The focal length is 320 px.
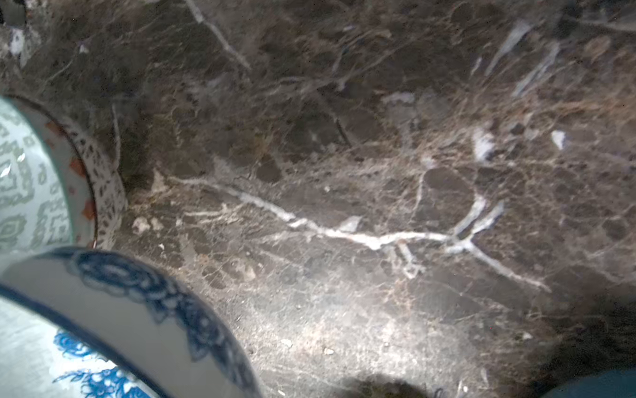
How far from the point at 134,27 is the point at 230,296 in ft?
0.59

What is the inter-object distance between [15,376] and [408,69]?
0.690ft

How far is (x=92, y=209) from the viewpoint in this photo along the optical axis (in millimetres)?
157

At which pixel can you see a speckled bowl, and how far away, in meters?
[110, 182], 0.176 meters

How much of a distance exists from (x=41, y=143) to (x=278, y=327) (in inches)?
6.77

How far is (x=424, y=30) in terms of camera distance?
179mm

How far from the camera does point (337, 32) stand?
18.5 centimetres

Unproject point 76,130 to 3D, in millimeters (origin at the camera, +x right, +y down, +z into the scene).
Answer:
(-139, -37, 166)

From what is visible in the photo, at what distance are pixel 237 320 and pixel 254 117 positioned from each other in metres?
0.13

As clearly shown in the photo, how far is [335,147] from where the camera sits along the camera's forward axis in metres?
0.19

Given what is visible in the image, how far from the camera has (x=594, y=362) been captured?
7.31 inches

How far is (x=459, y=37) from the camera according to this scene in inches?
6.97

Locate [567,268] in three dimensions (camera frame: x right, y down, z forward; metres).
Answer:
(0.123, 0.034, 0.182)

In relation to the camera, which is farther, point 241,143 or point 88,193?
point 241,143

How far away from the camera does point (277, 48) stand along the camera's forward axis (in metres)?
0.19

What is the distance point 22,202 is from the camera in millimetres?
188

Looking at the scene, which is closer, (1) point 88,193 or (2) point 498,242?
(1) point 88,193
